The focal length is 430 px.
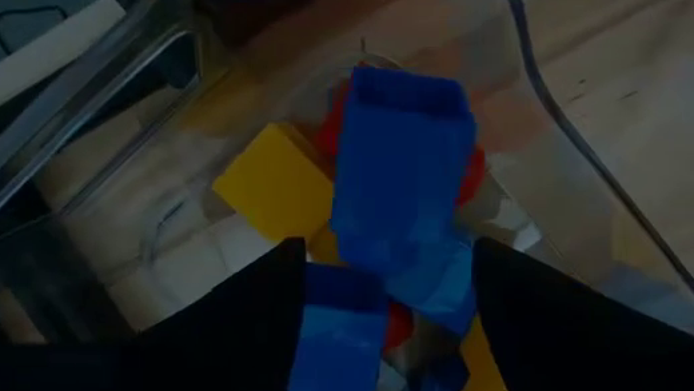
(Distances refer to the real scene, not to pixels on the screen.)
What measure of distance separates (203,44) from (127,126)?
0.201ft

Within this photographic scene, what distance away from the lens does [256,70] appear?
17.4cm

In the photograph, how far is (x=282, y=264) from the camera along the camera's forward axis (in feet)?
0.29

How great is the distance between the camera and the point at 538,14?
164 millimetres

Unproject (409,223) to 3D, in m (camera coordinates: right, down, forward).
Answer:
(0.017, 0.008, 0.117)

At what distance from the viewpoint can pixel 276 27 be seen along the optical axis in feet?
0.56

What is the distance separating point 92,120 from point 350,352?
145mm

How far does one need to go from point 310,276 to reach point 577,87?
0.13 meters

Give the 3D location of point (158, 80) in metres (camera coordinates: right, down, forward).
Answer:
(-0.075, -0.046, 0.172)

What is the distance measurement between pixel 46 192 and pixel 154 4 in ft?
0.35

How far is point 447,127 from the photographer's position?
11.1 cm

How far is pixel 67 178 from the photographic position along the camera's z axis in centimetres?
18.8

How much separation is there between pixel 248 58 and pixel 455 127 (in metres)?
0.10

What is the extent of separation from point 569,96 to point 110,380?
181mm

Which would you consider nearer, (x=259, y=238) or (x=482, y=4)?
(x=482, y=4)

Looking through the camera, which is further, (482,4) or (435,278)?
(482,4)

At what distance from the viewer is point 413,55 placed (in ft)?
0.56

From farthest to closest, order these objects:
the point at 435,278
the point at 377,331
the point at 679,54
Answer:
1. the point at 679,54
2. the point at 435,278
3. the point at 377,331

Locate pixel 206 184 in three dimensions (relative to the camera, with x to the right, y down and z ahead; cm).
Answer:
(-6.0, -0.5, 18.5)

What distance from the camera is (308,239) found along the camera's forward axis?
0.490ft

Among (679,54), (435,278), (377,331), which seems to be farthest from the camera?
(679,54)

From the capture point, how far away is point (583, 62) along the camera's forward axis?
0.17 m

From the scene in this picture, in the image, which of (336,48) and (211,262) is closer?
(336,48)
